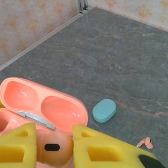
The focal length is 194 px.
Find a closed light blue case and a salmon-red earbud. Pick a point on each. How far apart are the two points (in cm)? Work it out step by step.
Closed light blue case: pixel (103, 110), depth ≈ 44.5 cm
Salmon-red earbud: pixel (55, 148), depth ≈ 8.2 cm
Difference in the image plane ≈ 13.4 cm
Depth difference = 44.5 - 8.2 = 36.3 cm
Straight-line distance = √(difference in the image plane² + depth difference²) = √(13.4² + 36.3²) = 38.7 cm
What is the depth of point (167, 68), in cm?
51.7
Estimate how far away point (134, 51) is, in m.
0.59
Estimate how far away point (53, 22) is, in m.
0.84
